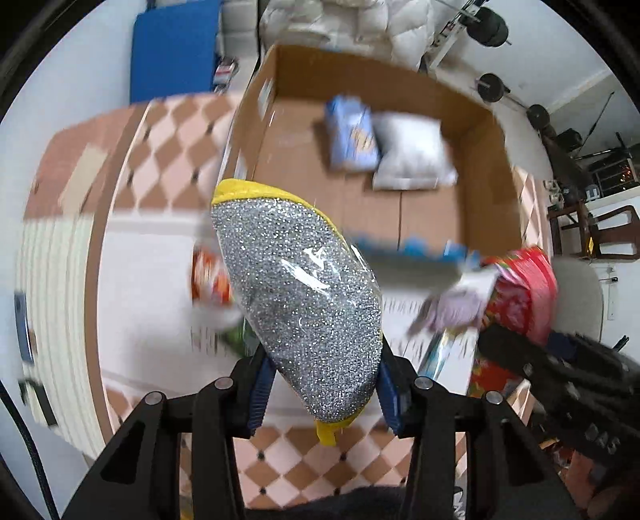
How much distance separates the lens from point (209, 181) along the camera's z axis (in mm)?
265

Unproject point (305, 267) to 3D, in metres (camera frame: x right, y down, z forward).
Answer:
(-0.005, -0.002, 0.087)

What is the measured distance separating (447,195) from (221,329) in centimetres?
34.2

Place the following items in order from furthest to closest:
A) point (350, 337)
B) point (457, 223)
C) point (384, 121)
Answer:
point (457, 223), point (384, 121), point (350, 337)

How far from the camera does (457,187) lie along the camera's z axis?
1.013ft

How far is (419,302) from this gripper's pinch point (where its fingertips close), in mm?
195

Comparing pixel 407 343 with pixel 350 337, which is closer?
pixel 350 337

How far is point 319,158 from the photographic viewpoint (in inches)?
11.45

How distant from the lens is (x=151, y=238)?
0.816 feet

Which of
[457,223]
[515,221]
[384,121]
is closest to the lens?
[515,221]

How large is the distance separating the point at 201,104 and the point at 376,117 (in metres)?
0.255

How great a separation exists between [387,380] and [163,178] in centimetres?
32.9

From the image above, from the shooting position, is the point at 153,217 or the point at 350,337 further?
the point at 153,217

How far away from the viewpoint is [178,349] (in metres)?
0.240

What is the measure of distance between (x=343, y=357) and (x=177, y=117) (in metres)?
0.384

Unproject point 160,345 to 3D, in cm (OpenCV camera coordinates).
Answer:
(-18.5, 8.5, 23.7)

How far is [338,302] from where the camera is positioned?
0.089 meters

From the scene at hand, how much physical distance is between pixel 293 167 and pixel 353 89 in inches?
6.04

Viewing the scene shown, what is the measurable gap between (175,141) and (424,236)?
14.23 inches

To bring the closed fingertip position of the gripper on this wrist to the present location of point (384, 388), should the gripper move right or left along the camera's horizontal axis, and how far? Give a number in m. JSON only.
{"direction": "right", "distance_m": 0.025}

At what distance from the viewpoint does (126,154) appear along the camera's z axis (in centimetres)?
25.2

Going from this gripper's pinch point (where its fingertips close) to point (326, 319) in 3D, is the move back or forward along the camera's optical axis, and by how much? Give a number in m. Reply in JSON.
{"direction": "back", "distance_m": 0.043}

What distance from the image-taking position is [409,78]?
0.781ft

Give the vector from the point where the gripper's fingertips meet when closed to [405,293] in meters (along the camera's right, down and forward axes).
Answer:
(0.103, -0.009, 0.151)

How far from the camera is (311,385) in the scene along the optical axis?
0.291ft

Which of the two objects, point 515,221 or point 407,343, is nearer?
point 515,221

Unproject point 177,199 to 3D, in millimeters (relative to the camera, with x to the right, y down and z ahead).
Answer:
(-173, -89, 257)
